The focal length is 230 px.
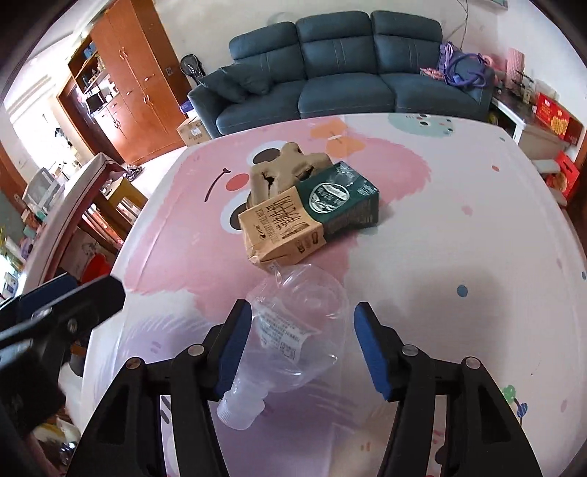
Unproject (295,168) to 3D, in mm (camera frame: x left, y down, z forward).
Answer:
(5, -79, 205)

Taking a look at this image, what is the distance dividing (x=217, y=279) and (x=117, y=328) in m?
0.175

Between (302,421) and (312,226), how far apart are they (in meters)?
0.148

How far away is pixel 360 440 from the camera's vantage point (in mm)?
110

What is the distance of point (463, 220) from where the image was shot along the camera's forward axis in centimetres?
18.1

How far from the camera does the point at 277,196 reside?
0.189 metres

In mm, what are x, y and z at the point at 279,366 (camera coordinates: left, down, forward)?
(14, 73, 130)

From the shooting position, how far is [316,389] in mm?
138

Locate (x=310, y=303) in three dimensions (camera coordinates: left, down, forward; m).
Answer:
(-0.006, 0.037, 0.156)

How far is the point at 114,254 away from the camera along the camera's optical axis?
1316mm

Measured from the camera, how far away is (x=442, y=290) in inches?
6.08

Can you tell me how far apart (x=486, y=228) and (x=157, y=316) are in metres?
0.360

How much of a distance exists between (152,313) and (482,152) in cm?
48.4

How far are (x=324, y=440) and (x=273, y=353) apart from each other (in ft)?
0.254

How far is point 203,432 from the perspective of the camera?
0.126ft

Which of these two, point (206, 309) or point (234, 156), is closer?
point (206, 309)

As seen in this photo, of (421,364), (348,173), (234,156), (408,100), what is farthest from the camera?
(408,100)

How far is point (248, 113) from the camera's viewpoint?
4.179 feet

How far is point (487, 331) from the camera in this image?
12.4 centimetres

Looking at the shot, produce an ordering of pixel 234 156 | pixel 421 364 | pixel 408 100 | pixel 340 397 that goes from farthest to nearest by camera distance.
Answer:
pixel 408 100, pixel 234 156, pixel 340 397, pixel 421 364

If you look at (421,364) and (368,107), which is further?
(368,107)

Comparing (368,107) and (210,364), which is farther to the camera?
(368,107)

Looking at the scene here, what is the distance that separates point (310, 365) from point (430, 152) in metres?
0.284
